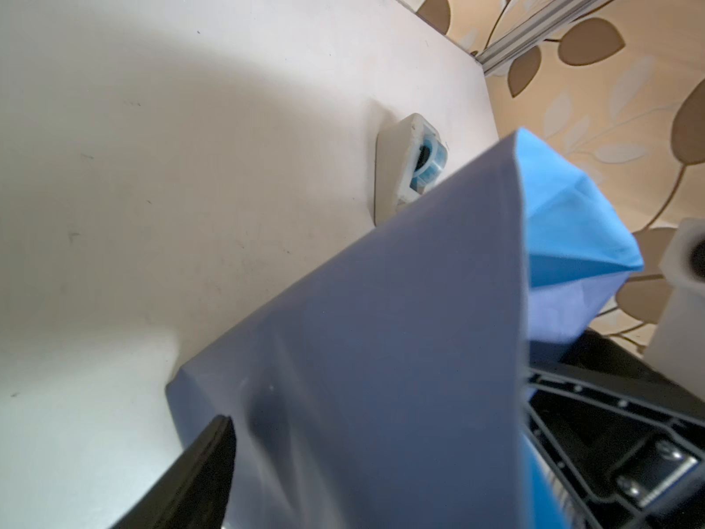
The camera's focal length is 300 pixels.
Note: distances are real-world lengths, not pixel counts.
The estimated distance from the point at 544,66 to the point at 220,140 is 0.684 meters.
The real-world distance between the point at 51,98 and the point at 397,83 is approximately 0.356 meters.
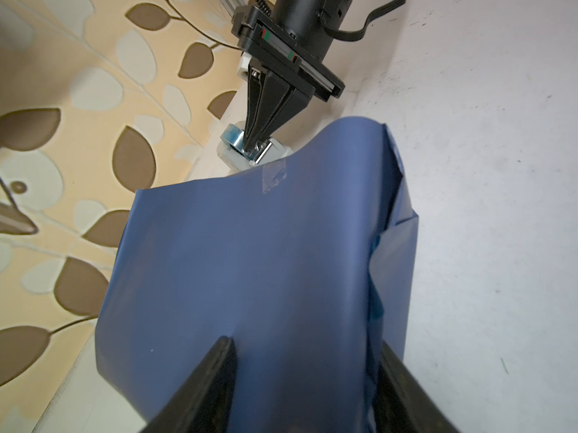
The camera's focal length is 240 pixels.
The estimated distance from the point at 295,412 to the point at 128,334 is 0.148 meters.
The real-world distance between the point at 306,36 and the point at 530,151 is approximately 0.182 meters.
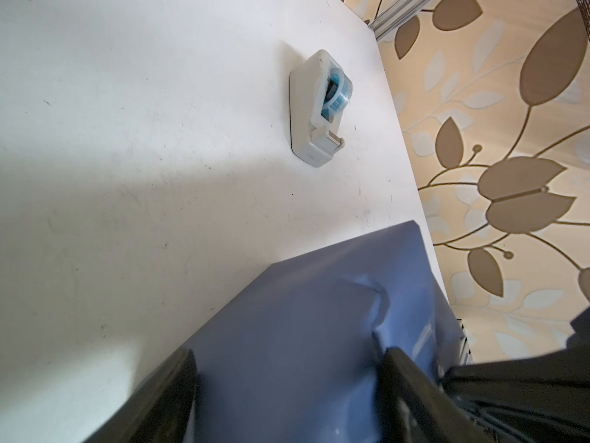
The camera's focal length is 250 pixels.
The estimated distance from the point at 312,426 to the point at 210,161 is 0.180 meters.
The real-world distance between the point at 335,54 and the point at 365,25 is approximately 0.241 meters.
